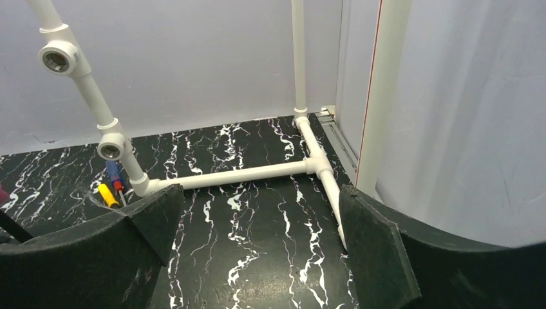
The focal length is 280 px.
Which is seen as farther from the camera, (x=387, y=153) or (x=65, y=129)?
(x=65, y=129)

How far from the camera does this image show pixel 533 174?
251mm

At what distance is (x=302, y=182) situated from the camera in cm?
57.1

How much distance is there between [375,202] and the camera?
0.11 meters

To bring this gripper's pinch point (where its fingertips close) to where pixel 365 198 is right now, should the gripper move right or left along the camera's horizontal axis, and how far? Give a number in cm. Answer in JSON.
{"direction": "right", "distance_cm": 4.7}

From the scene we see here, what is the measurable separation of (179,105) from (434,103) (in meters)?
0.60

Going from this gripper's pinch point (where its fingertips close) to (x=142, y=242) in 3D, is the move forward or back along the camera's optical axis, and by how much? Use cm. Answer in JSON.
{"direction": "back", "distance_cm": 4.6}

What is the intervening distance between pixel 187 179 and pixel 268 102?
0.33 metres

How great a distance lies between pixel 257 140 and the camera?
0.69 metres

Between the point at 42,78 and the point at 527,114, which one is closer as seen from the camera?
the point at 527,114

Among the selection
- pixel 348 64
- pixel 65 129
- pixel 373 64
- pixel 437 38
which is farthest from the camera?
pixel 65 129

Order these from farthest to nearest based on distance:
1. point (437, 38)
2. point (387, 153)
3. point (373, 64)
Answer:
point (387, 153) → point (437, 38) → point (373, 64)

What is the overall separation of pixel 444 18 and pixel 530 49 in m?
0.12

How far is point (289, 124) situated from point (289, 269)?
1.347 feet

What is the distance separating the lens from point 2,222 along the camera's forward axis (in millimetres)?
415

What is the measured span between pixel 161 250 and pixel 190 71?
25.48 inches

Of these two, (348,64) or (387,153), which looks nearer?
(387,153)

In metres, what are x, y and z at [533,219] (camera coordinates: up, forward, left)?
(-0.057, 0.257, -0.242)

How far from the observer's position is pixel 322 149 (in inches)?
25.85

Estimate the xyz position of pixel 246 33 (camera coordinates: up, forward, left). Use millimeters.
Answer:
(296, 662, 65)

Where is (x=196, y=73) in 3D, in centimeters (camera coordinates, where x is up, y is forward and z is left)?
(21.2, 70.0, 19.3)

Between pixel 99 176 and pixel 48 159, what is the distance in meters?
0.18

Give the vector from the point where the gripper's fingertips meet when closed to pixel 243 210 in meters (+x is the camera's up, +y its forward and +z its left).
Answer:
(-0.082, 0.373, 0.048)

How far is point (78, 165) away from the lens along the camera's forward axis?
66.6cm

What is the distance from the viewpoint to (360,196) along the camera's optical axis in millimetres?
121

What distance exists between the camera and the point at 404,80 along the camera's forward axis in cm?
42.0

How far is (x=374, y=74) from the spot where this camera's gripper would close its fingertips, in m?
0.17
